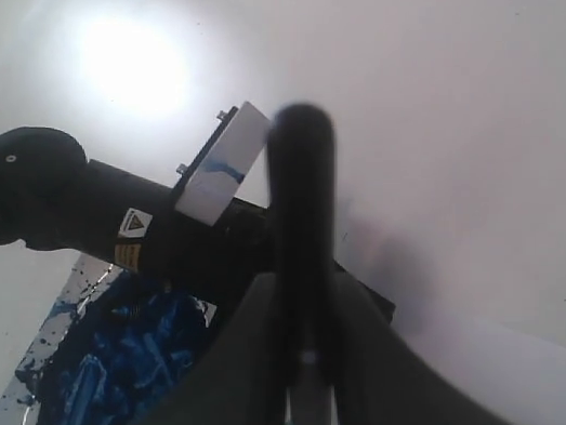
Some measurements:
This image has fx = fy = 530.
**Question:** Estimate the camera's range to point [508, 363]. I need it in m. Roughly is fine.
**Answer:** Approximately 0.28 m.

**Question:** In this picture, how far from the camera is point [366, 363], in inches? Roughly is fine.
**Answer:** I'd say 3 in.

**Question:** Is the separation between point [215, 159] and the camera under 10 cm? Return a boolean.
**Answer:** false

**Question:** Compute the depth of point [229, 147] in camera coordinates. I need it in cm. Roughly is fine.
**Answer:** 27 cm, roughly.

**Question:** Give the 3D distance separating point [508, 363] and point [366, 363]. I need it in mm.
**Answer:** Straight line: 233 mm.

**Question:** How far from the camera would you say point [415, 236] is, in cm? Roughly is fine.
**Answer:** It's roughly 34 cm from the lens.

